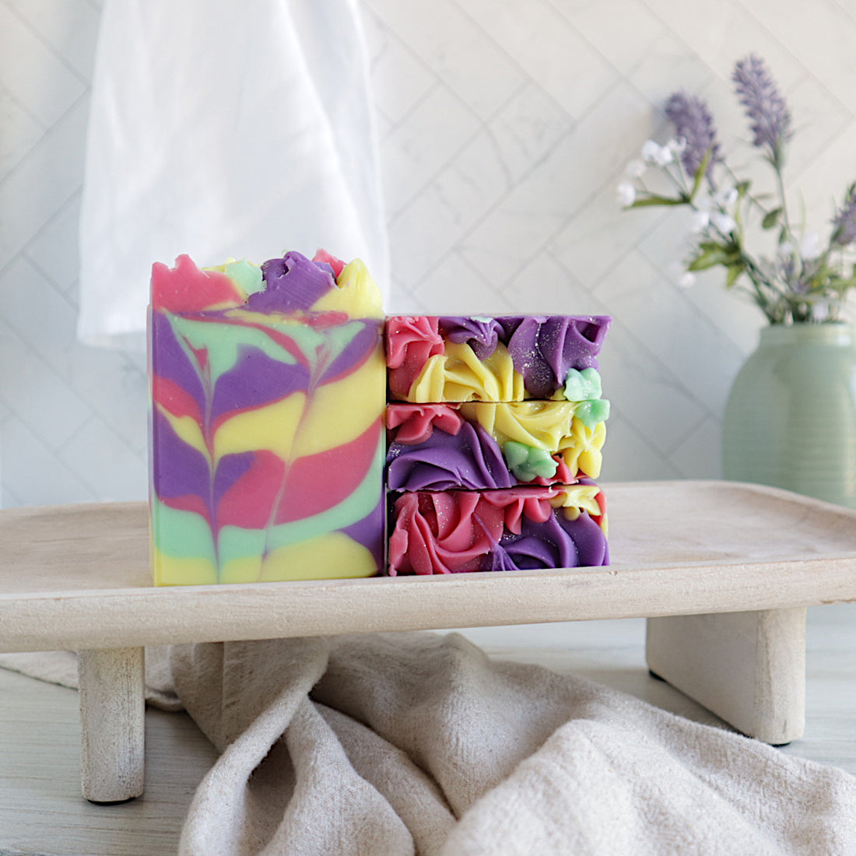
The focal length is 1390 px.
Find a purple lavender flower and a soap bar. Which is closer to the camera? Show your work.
Purple lavender flower: pixel (763, 106), depth ≈ 64.7 cm
Soap bar: pixel (264, 422), depth ≈ 36.8 cm
Comparison: 36.8 < 64.7
Closer: soap bar
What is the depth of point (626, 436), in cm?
72.1
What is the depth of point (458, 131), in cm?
69.0
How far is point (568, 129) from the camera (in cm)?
69.5
